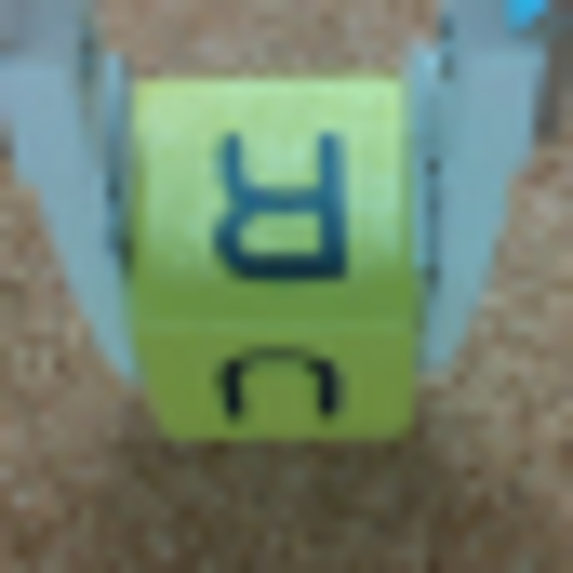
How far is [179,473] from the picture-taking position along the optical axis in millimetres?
204

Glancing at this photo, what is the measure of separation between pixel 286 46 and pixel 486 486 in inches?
3.48

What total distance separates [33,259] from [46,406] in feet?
0.086

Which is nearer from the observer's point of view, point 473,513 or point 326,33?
point 473,513

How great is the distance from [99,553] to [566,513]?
66mm

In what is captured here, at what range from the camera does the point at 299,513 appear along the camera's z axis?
0.200 m

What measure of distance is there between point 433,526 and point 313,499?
18mm

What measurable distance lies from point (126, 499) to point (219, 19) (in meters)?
0.092

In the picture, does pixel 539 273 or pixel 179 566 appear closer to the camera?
pixel 179 566

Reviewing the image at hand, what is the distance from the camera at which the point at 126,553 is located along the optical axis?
0.647 ft

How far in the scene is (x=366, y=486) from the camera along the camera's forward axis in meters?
0.202

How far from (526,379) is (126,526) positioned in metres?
0.063

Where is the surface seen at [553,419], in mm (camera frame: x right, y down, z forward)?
(40, 20, 208)

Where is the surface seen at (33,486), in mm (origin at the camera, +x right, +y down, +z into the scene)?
(-36, 29, 203)

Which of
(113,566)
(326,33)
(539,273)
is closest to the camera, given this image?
(113,566)

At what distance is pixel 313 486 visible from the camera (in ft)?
0.664

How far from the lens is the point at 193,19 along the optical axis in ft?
0.816

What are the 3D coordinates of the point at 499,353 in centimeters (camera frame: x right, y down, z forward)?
(3.3, 1.0, 21.4)

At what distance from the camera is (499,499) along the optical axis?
20.1 centimetres

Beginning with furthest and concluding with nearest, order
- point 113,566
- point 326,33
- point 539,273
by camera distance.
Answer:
point 326,33 > point 539,273 > point 113,566

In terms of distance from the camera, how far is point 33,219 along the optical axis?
22.6 cm

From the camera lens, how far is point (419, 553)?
197mm
